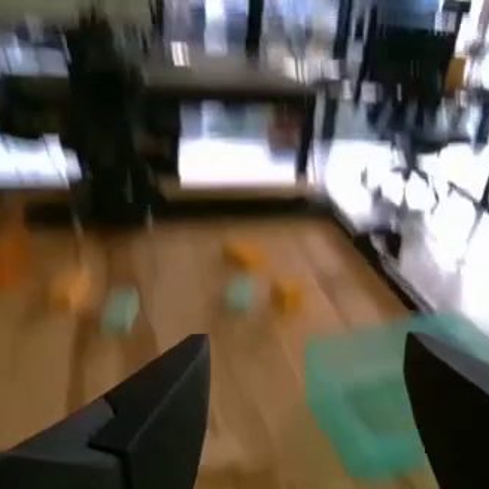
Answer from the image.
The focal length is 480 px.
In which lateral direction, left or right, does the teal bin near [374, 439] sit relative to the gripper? right
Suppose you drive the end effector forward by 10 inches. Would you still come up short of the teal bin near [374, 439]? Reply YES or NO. NO.
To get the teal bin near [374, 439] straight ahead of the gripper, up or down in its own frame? Down.
